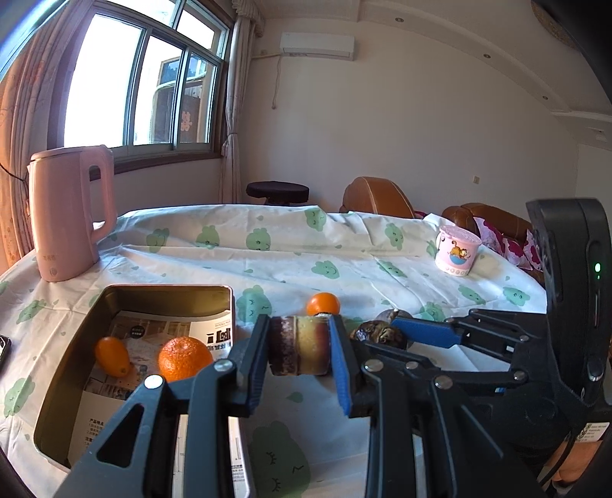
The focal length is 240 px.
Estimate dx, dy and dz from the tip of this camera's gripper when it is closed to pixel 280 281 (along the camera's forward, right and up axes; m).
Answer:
(0.204, -0.027, 0.008)

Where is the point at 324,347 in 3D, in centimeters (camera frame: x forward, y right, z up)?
(10.6, 1.2, -4.0)

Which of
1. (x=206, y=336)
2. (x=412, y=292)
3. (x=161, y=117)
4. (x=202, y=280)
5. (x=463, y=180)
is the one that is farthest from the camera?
(x=463, y=180)

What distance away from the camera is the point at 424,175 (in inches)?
87.28

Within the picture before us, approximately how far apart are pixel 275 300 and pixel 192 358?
14.7 cm

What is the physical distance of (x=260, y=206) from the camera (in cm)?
45.4

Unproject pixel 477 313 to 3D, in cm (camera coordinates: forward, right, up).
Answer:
(13.7, 13.6, -3.8)

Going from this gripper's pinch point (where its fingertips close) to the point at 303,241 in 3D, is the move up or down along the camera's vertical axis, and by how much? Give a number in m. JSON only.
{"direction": "up", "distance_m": 0.073}

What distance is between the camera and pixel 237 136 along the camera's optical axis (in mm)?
2129

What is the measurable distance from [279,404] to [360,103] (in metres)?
2.646

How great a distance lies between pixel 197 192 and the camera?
183.0 cm

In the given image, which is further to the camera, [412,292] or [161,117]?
[161,117]

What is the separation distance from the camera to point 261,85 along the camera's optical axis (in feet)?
6.586

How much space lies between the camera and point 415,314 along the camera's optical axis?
28.6 centimetres

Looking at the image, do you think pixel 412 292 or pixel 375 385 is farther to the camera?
pixel 412 292

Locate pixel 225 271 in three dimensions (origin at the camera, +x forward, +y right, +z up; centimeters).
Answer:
(33.4, -10.8, -1.3)

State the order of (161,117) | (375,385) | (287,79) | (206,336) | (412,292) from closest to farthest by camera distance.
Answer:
(375,385), (206,336), (412,292), (161,117), (287,79)

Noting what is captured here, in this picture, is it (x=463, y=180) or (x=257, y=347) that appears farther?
(x=463, y=180)

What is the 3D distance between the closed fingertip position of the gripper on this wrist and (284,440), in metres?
0.093

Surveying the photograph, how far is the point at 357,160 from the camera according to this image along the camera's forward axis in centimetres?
227.2

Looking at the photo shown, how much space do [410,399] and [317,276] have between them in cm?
29.1

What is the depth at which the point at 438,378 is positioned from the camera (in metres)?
0.065

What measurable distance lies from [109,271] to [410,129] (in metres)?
2.720

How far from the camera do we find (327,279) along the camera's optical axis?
1.131 ft

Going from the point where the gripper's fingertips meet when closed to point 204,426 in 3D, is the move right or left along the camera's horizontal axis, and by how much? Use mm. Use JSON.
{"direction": "left", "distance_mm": 26}

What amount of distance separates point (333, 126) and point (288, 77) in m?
0.761

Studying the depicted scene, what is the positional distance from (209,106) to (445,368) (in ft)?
8.077
